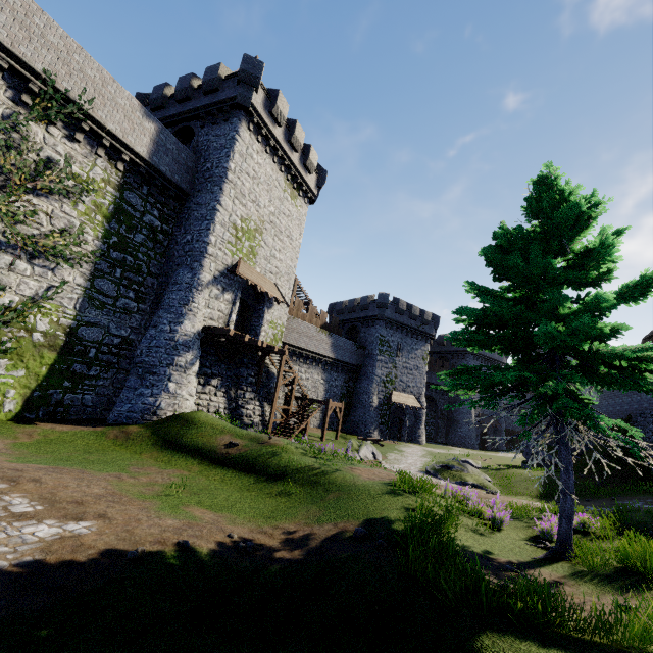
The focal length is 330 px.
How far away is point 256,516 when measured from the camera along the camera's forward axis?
29.7 feet

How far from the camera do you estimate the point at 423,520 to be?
7742 millimetres

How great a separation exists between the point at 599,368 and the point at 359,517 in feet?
22.6

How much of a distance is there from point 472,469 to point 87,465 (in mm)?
20294

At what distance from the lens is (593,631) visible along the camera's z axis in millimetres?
4113

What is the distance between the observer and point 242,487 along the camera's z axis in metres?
11.4

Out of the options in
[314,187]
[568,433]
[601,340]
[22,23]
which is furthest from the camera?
[314,187]

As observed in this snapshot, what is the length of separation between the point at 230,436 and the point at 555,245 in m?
14.4

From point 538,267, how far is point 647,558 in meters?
6.32

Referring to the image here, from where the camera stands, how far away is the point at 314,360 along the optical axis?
33.5 m

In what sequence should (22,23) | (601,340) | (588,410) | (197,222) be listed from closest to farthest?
1. (588,410)
2. (601,340)
3. (22,23)
4. (197,222)

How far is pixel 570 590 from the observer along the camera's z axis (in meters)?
6.40

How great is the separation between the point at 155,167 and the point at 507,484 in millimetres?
27346

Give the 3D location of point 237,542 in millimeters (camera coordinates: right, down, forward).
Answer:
(-1963, 4745, 7180)

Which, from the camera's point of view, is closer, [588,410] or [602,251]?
[588,410]

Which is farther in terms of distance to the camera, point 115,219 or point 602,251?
point 115,219

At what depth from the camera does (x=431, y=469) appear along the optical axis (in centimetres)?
2070

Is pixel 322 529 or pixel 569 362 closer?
pixel 322 529

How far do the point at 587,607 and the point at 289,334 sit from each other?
1036 inches

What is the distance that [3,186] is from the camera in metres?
12.9

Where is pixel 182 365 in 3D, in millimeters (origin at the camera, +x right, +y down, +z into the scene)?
(-7538, 2051, 17047)

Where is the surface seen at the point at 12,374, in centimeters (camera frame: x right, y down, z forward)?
(-1300, 201, 1353)

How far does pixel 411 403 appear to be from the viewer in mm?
40594
